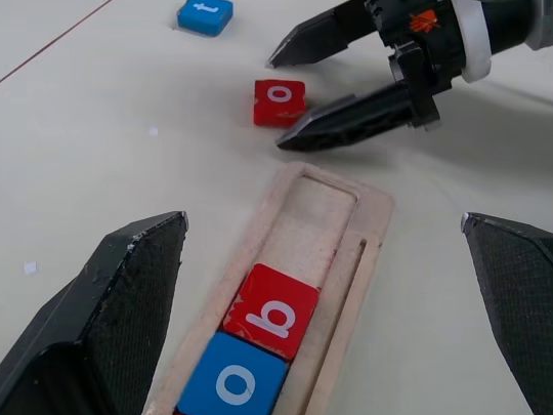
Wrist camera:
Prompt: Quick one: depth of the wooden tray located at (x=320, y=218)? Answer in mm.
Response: 202 mm

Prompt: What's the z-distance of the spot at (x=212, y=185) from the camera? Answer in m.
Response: 0.209 m

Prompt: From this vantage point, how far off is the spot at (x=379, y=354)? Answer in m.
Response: 0.169 m

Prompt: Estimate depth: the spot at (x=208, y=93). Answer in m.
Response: 0.246 m

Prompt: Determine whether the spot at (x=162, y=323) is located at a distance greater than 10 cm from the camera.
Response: no

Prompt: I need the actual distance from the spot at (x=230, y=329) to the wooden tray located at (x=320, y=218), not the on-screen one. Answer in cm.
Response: 7.1 cm

